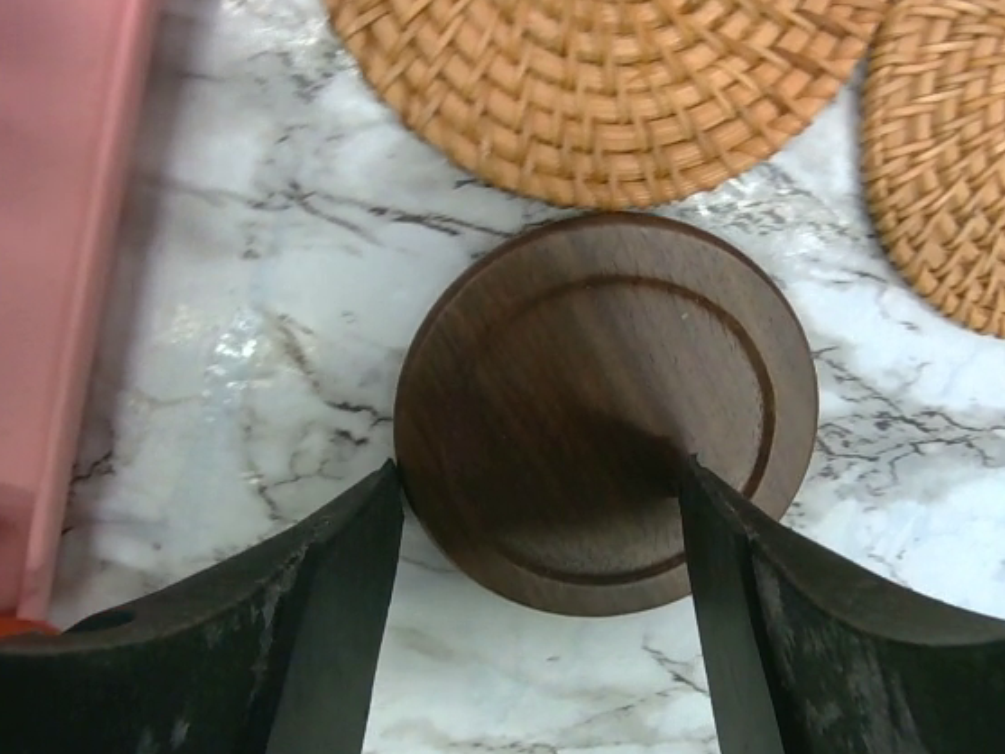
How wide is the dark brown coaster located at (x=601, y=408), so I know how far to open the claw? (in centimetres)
8.8
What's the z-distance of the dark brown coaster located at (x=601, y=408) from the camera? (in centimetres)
14.5
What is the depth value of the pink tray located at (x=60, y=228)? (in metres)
0.126
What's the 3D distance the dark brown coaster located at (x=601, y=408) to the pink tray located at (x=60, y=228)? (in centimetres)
10.5
